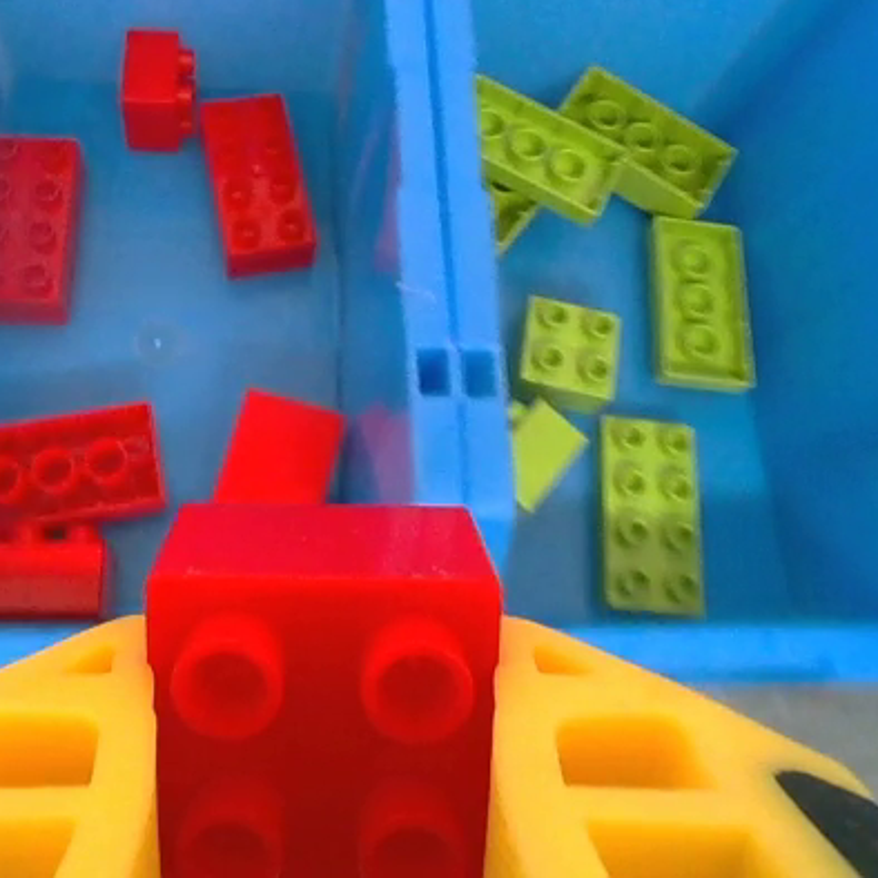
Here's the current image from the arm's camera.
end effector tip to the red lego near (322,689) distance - 26 mm.
